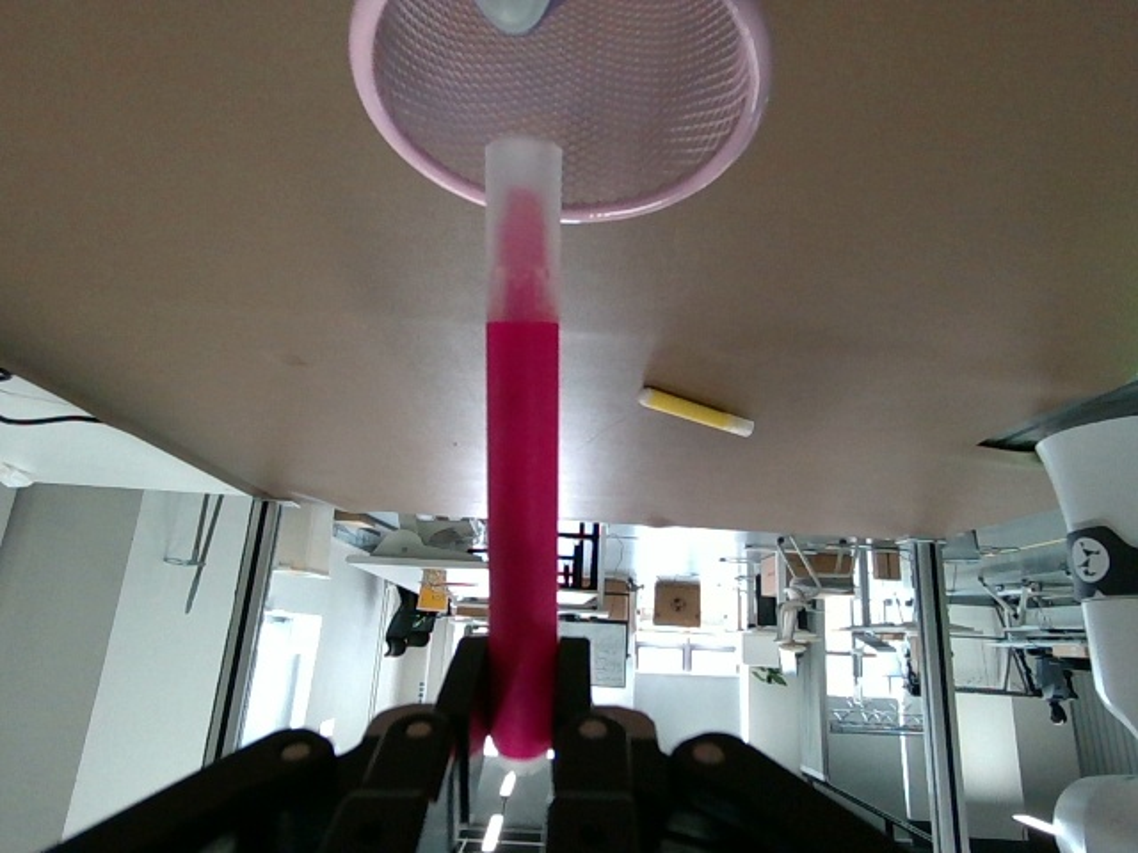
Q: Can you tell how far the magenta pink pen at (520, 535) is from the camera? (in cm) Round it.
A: It's 13 cm away.
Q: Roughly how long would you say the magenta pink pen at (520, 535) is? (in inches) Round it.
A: 5 in or so.
